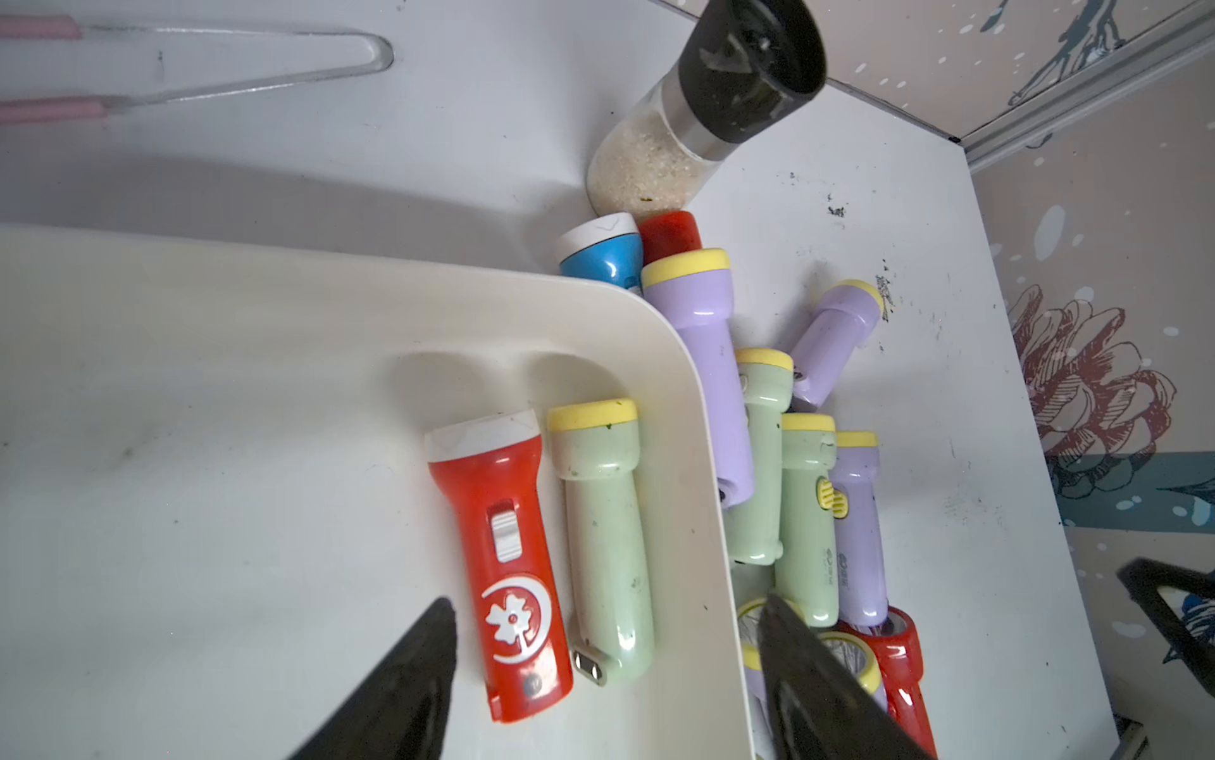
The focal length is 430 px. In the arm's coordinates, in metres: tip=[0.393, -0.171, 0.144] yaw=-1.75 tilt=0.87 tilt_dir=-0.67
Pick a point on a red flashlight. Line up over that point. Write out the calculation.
Red flashlight: at (483, 455)
Spot straight below the gripper: (496, 562)
Error right in the image ≈ -0.011 m
Error up in the image ≈ 0.038 m
Image right, in the arm's axes = (cos(yaw), sin(yaw)) = (cos(-1.75), sin(-1.75)) = (-0.178, -0.984)
Image up, in the arm's axes = (-sin(yaw), cos(yaw)) = (0.984, -0.178)
Move = error right * image right + error up * image up = -0.011 * (-0.178, -0.984) + 0.038 * (0.984, -0.178) = (0.039, 0.004) m
Target = tip + move = (0.393, -0.171) + (0.039, 0.004) = (0.432, -0.167) m
Distance to move = sqrt(0.039^2 + 0.004^2) = 0.039 m
Lined up before the move (within 0.02 m)? 0.039 >= 0.02, so no
